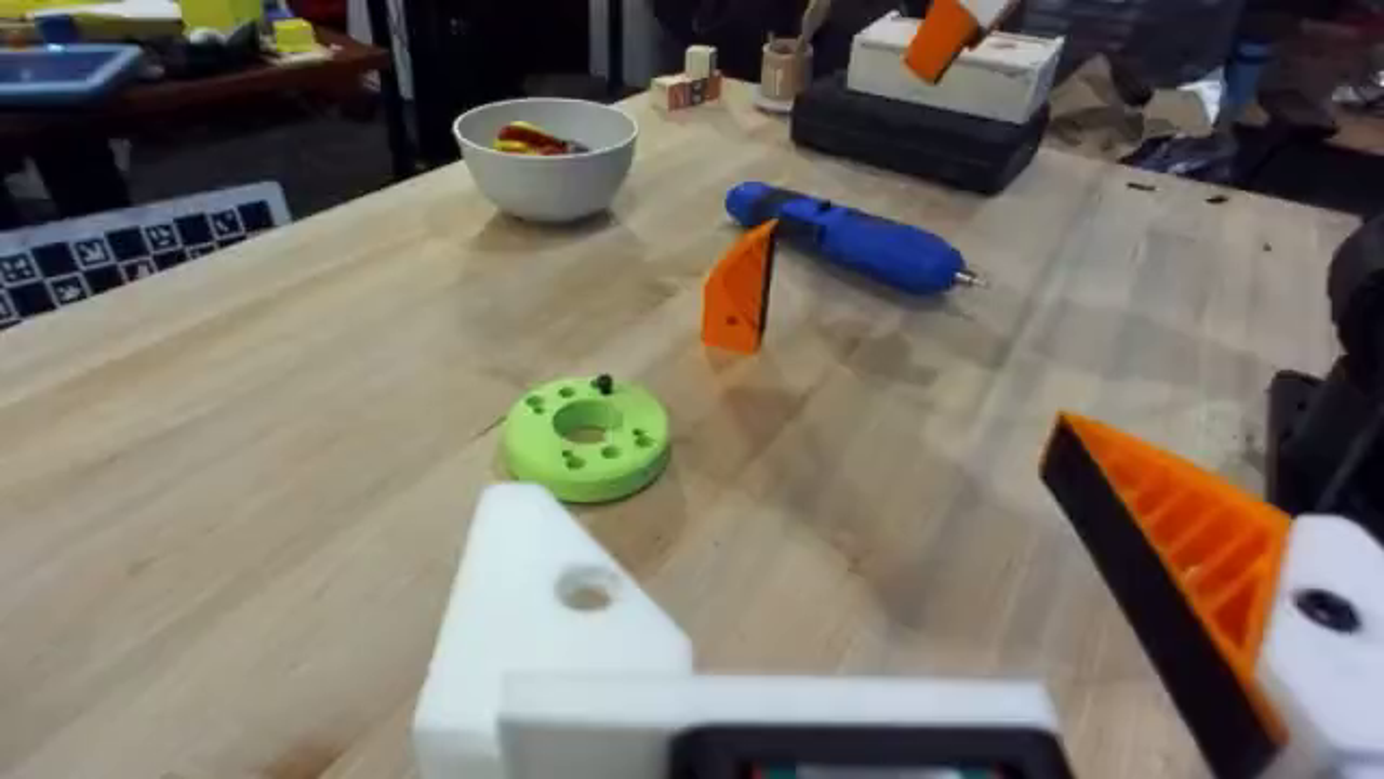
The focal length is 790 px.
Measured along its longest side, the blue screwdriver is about 22.1cm.
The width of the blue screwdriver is 4.0cm.
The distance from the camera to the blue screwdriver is 58.8cm.
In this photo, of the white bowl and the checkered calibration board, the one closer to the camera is the white bowl.
